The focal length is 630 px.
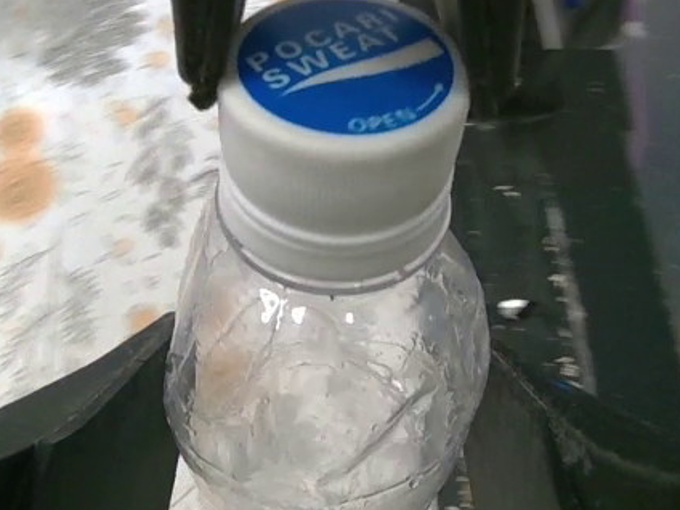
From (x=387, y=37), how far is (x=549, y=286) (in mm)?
310

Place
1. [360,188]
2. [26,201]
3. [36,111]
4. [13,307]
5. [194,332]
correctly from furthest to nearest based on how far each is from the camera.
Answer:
[36,111], [26,201], [13,307], [194,332], [360,188]

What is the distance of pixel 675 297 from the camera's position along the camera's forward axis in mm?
362

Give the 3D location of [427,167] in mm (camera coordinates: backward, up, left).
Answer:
(-75, 10, -10)

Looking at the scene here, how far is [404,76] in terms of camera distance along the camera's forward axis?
74mm

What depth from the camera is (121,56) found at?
411mm

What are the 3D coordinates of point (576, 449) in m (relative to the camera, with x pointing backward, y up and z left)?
(-0.077, -0.024, -0.029)

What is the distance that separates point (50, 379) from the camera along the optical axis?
0.329 metres

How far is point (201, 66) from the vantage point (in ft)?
0.227

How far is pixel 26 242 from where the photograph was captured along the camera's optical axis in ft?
1.175

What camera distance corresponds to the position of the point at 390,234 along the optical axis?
8.3cm

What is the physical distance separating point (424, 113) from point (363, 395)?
49 millimetres

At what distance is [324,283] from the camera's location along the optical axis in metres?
0.091

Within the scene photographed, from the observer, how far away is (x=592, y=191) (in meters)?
0.386

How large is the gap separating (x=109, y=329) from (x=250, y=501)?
252 mm

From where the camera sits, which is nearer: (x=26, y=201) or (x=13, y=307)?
(x=13, y=307)

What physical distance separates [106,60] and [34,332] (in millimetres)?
185

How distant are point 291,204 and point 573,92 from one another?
0.384 metres

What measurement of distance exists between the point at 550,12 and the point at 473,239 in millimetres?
186

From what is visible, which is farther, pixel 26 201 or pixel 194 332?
pixel 26 201

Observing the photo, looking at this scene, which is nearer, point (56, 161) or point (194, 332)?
point (194, 332)

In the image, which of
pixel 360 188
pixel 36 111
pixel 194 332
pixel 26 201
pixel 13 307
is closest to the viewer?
pixel 360 188

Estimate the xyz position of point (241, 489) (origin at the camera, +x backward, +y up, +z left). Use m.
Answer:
(-0.112, -0.042, 0.018)
